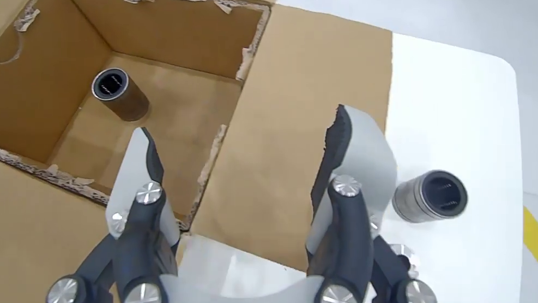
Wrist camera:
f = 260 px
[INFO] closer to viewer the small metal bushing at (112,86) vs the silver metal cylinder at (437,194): silver metal cylinder
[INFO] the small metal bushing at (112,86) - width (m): 0.047
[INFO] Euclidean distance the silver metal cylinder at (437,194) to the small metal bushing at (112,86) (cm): 43.3
